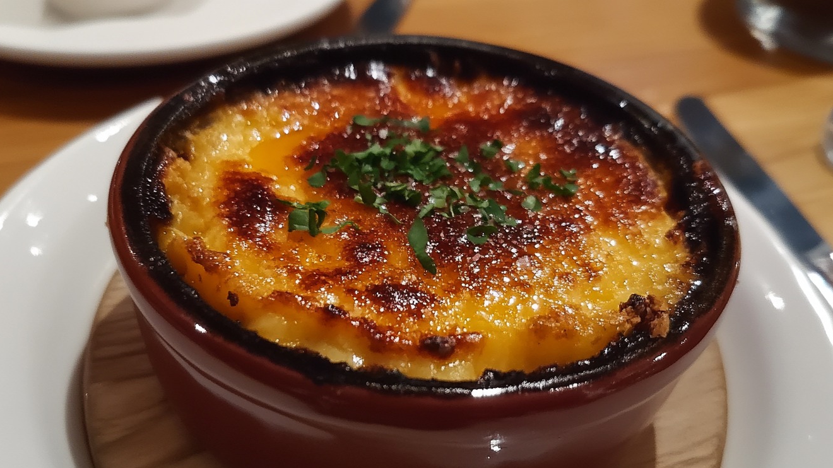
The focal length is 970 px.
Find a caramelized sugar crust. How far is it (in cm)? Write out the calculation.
Pixel: (375, 261)
Endpoints: (165, 191), (691, 257)
Size in the image = sqrt((691 - 165)**2 + (257 - 191)**2) = 530 px
Real size ~ 10.0 cm
Distance = focal length * real size / size in the image = 970 * 10.0 / 530 = 18.3 cm
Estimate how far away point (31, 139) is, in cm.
26.6
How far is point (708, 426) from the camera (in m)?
0.194
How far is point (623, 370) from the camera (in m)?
0.154
